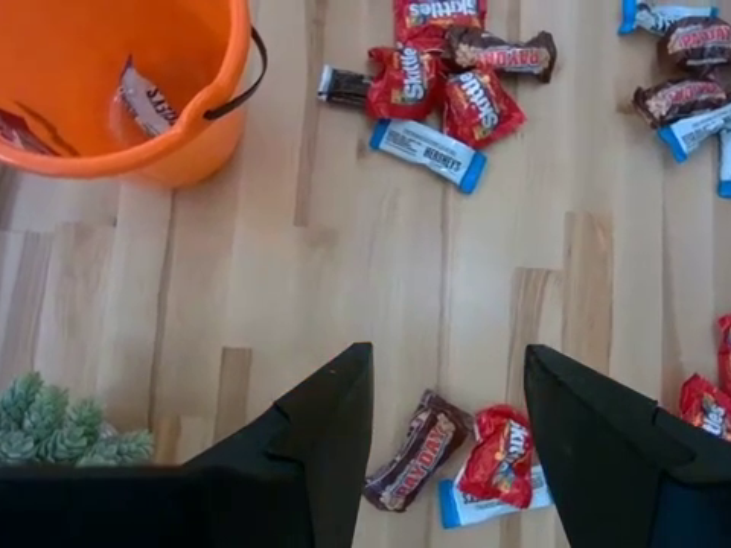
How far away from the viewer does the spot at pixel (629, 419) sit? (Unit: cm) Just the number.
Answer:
6.8
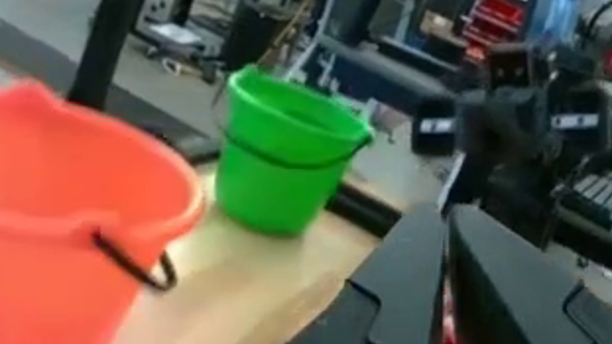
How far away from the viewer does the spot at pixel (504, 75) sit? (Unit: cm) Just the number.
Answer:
59.8
